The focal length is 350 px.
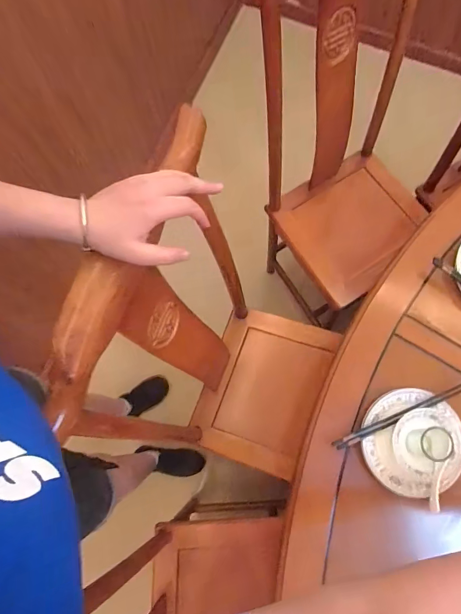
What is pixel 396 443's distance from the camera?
49.5 centimetres

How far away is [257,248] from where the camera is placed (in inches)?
48.66

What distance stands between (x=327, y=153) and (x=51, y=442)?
40.68 inches

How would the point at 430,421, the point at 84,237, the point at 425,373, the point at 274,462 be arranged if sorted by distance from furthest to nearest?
the point at 274,462, the point at 425,373, the point at 430,421, the point at 84,237

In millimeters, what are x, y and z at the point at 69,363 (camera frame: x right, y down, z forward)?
(-172, 68, 402)

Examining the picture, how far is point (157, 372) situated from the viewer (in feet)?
4.178

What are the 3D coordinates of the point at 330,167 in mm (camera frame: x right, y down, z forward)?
(310, -399, 1071)

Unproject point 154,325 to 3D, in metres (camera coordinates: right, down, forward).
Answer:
(-0.116, 0.038, 0.579)

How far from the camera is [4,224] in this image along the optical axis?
39.3 cm

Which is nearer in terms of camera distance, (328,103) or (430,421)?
(430,421)

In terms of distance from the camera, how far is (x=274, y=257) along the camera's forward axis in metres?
1.326

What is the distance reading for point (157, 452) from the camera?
1106 millimetres

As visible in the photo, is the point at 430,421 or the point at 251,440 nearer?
the point at 430,421

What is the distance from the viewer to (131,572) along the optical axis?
22.82 inches

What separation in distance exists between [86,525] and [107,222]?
0.540 meters

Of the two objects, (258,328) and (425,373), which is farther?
(258,328)

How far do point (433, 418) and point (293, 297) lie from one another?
0.855 meters

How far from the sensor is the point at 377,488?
2.292 feet

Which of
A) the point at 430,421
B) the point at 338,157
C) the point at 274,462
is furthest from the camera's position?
the point at 338,157

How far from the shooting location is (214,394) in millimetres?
925

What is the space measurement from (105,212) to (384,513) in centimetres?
75.2

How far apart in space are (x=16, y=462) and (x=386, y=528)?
700mm

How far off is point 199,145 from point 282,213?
61.9 cm
